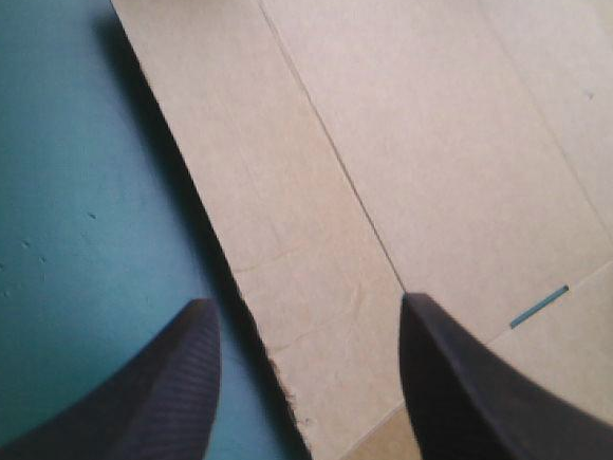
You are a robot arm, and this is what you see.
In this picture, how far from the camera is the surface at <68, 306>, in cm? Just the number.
23.5

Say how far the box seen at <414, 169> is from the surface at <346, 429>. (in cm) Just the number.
15.7

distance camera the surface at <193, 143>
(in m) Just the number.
0.264

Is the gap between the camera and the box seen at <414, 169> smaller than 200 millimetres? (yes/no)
No.

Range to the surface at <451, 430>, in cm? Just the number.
8.7

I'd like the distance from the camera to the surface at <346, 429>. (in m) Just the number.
0.259

